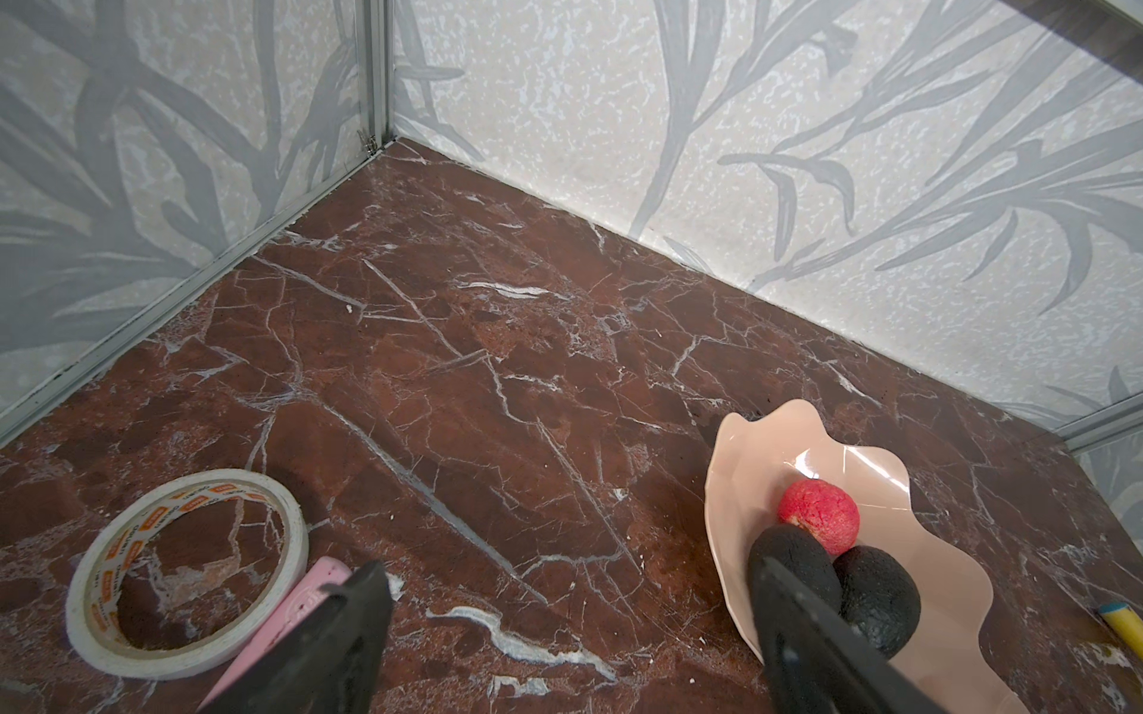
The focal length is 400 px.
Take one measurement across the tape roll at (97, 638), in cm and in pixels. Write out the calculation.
Actual size ~ 9.3 cm
Edges: (118, 515), (252, 634)
Size in pixels = sqrt((252 - 118)**2 + (634 - 515)**2) = 179 px
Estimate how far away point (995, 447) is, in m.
0.57
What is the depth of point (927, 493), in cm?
46.4
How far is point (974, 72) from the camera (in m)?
0.42
